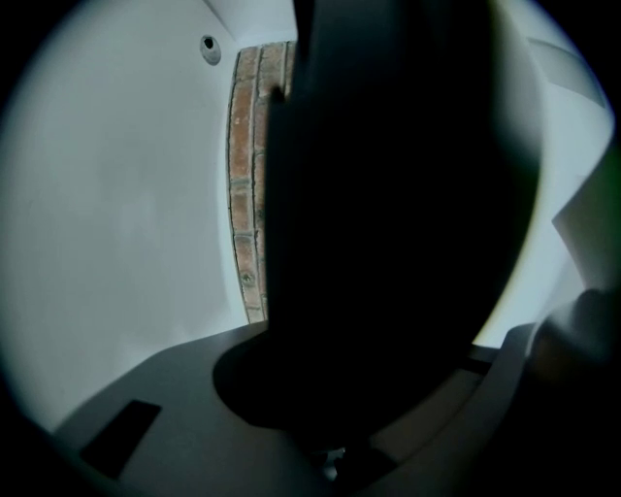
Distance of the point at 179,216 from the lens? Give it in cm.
21.0 cm.

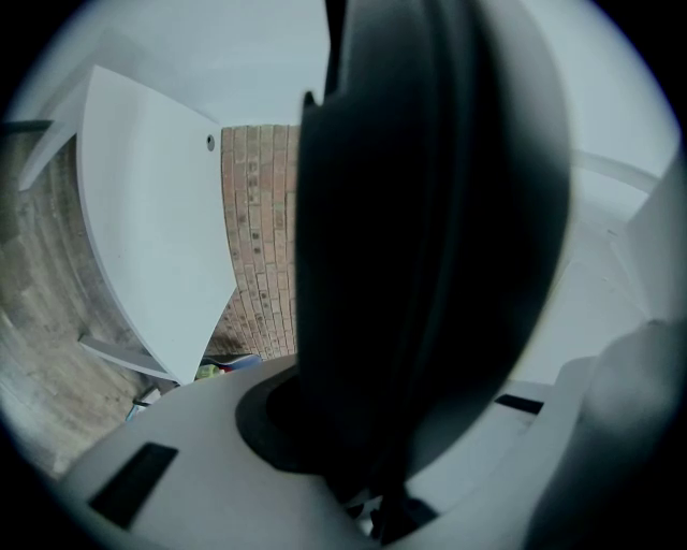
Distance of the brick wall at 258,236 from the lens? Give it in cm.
89.9 cm.

